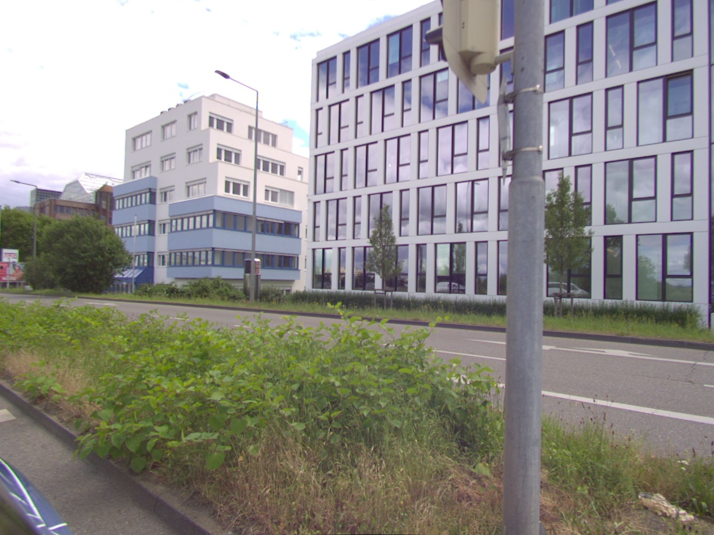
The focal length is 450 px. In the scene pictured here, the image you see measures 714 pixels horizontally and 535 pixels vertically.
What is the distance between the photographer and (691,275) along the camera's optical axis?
738 inches

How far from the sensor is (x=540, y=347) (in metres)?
9.12

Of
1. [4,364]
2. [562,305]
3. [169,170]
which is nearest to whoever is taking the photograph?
[4,364]

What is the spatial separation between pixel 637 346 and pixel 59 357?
34.4 ft

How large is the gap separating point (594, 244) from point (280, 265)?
3979cm

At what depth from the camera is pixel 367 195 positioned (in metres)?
30.8

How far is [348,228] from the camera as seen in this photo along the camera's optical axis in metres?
31.7

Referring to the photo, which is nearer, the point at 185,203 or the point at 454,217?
the point at 454,217

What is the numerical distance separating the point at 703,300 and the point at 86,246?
37732 millimetres

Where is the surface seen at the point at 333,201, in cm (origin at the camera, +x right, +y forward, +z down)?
(-173, 3279, -472)

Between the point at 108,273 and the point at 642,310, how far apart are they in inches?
1380

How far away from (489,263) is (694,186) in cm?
983

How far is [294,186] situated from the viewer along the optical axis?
5327cm

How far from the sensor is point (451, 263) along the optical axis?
26.4 meters

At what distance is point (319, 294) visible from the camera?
32565mm

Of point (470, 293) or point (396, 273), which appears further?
point (470, 293)

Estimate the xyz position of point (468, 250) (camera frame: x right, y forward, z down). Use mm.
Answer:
(6451, 25509, -937)

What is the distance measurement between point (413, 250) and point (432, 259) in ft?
4.87

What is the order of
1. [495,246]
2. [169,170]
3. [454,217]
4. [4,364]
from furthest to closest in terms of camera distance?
[169,170], [454,217], [495,246], [4,364]

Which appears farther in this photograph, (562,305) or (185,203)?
(185,203)

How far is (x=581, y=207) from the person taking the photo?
17.5 m

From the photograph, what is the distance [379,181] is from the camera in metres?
30.0

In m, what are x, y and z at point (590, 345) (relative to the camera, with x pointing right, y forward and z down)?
(5.02, 9.36, 1.62)
